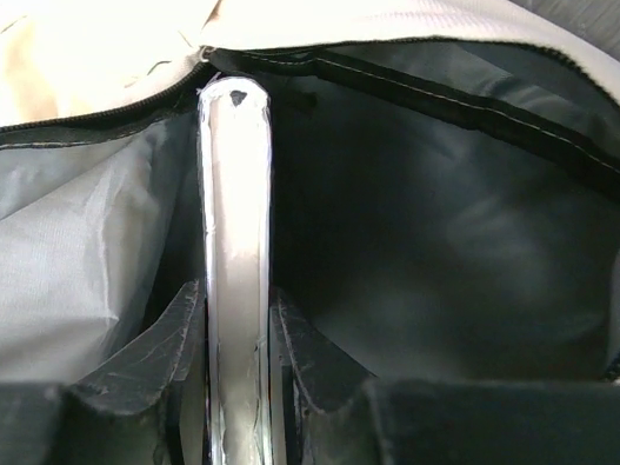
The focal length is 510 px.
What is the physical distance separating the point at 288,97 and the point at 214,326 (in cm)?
15.4

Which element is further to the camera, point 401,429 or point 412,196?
point 412,196

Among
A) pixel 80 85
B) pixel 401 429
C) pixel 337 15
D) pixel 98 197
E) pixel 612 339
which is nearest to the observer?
pixel 401 429

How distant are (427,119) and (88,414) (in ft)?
0.666

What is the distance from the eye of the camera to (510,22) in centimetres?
17.8

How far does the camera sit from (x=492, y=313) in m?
0.212

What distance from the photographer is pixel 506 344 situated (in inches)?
8.23

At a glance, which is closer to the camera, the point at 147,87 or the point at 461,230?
the point at 461,230

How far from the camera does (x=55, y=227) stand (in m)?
0.229

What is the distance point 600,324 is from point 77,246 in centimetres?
21.9

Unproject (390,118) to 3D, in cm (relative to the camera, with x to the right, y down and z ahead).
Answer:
(3.4, -5.0, 22.9)

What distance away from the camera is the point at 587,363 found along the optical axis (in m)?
0.195

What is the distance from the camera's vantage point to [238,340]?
12.4 cm

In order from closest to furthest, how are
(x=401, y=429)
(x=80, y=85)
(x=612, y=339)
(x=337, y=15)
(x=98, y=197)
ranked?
1. (x=401, y=429)
2. (x=612, y=339)
3. (x=337, y=15)
4. (x=98, y=197)
5. (x=80, y=85)

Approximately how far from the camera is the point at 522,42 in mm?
177

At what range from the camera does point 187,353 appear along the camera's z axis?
9.2 cm

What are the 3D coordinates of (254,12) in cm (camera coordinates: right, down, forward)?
(-2.6, -10.1, 23.4)

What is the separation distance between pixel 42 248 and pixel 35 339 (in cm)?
4.4

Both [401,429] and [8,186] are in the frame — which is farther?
[8,186]

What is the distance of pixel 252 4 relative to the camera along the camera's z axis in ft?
0.776

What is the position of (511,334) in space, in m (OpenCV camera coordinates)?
(0.078, 0.040, 0.209)

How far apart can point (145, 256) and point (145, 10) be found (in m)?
0.131

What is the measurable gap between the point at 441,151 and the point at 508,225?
0.131ft
